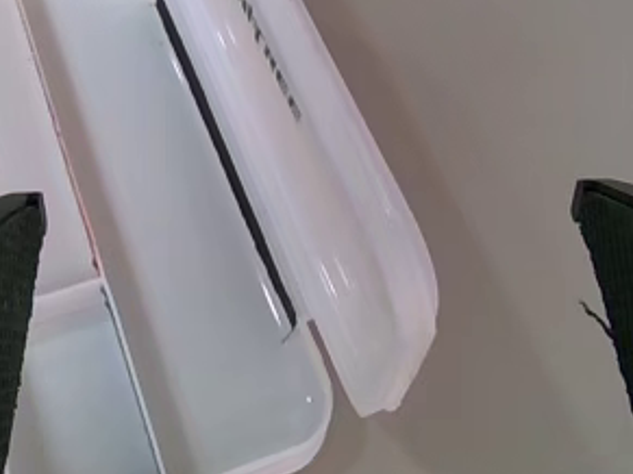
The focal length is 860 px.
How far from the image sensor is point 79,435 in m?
0.230

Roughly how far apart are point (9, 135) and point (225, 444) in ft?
0.388

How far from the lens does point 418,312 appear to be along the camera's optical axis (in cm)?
15.4

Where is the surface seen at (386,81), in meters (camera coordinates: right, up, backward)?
(0.024, 0.053, -0.292)

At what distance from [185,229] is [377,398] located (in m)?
0.095

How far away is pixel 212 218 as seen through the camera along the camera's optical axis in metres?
0.261

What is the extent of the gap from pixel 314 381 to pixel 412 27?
13.5 cm

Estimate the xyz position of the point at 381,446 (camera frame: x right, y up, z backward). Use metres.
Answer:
(0.017, -0.055, -0.238)

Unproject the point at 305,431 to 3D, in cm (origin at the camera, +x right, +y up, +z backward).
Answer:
(-0.3, -5.1, -23.5)

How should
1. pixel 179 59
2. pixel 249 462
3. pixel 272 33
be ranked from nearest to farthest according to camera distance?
pixel 272 33, pixel 249 462, pixel 179 59

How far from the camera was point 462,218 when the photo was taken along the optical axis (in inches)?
10.66

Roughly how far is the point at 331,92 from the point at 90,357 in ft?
0.386

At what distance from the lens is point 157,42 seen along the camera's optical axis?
0.944 feet

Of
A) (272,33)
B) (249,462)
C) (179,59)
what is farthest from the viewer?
(179,59)

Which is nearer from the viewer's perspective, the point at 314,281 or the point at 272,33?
the point at 272,33

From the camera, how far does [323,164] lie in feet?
0.574

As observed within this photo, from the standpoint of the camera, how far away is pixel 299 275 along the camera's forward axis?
0.794 ft

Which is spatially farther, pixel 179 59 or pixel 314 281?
pixel 179 59

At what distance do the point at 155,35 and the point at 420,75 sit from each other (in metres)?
0.092

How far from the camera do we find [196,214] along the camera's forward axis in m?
0.261

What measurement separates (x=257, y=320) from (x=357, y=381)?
5.0 cm

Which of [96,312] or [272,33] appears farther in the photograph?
[96,312]

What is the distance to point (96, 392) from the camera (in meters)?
0.236
